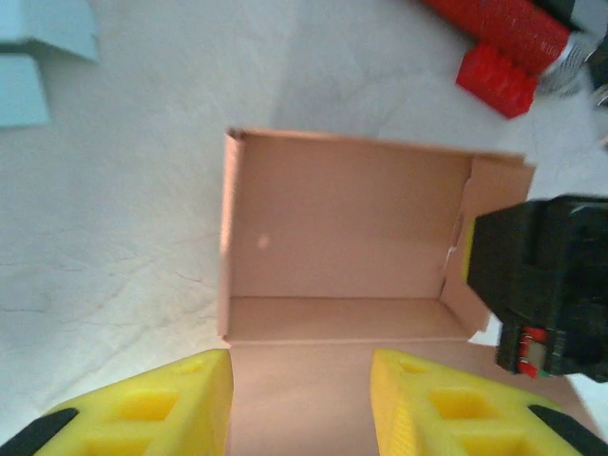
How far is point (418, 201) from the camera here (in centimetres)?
22.9

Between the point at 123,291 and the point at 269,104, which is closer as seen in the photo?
the point at 123,291

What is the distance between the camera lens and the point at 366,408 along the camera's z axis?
6.51 inches

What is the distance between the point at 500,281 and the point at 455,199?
0.252 feet

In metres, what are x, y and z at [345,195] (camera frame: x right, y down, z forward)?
(0.027, -0.020, 0.220)

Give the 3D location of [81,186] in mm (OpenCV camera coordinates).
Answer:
(-124, -24, 211)

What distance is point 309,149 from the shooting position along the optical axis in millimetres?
207

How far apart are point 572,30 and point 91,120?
1.206ft

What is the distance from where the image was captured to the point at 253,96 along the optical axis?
0.816 feet

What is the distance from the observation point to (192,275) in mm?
228

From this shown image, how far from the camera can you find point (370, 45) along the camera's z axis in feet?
0.927

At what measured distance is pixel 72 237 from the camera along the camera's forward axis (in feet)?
0.681

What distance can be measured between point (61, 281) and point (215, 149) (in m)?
0.116

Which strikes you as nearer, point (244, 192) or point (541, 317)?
point (541, 317)

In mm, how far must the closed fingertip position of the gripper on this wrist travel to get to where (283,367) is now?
94

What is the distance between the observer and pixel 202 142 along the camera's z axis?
0.236 metres

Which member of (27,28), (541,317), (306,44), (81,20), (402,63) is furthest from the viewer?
(402,63)

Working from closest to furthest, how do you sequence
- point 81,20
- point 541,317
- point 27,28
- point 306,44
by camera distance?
point 541,317, point 27,28, point 81,20, point 306,44

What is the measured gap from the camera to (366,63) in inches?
11.02

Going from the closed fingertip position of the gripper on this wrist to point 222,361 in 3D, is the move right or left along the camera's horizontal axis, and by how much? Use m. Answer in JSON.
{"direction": "left", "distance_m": 0.018}

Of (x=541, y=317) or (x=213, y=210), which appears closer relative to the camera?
(x=541, y=317)

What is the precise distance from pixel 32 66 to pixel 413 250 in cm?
24.2

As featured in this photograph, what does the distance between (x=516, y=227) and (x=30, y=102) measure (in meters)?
0.253

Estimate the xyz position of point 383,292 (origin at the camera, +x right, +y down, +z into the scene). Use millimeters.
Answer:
(56, 42, 246)

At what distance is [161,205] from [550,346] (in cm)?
20.3

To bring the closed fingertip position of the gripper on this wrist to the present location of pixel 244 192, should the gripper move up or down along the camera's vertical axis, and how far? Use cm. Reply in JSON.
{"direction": "up", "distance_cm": 5.6}

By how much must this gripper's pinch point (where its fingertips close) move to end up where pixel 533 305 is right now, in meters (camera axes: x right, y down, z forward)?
(0.083, -0.008, 0.039)
